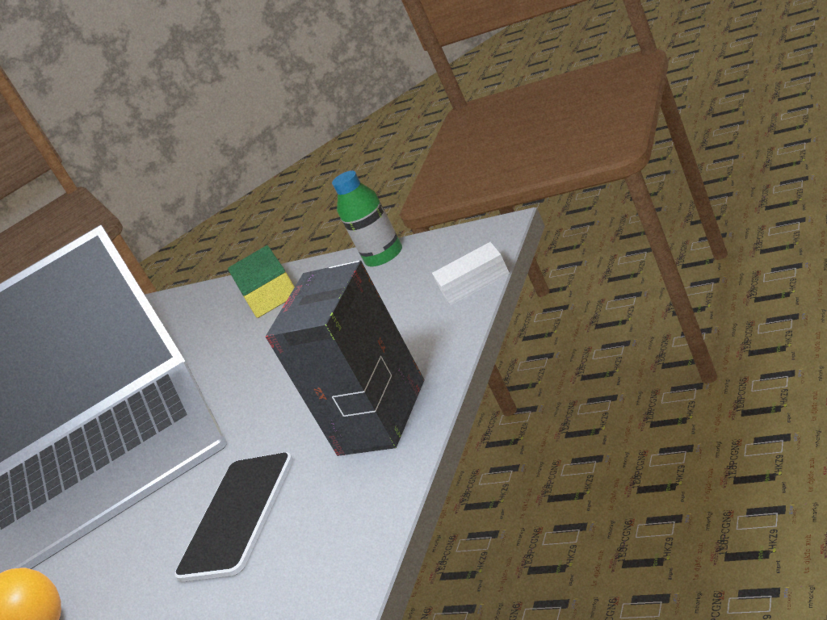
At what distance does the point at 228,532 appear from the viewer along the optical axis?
1076mm

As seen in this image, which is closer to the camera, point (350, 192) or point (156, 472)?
point (156, 472)

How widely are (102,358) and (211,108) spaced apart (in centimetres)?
234.1

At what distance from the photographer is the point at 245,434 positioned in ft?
3.994

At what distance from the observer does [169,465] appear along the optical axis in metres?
1.207

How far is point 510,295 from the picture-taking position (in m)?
1.245

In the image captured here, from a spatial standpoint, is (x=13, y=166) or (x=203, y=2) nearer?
(x=13, y=166)

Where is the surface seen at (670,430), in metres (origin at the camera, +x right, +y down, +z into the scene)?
(0.434, 0.204, 2.004)

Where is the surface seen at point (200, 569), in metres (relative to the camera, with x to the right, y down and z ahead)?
(-0.188, 0.229, 1.048)

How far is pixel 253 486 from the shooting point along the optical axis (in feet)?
3.671

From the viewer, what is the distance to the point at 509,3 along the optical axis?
2153 mm

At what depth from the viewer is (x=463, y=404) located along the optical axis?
1.107m

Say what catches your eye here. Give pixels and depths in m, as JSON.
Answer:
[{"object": "box", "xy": [346, 358], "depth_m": 1.036}, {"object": "bottle", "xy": [366, 220], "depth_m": 1.368}]

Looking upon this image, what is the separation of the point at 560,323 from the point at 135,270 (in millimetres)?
958

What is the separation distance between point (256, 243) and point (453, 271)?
7.184 feet

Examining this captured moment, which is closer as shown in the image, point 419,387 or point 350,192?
point 419,387

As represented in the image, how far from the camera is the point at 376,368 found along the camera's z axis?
1.080m

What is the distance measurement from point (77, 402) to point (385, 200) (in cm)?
195.3
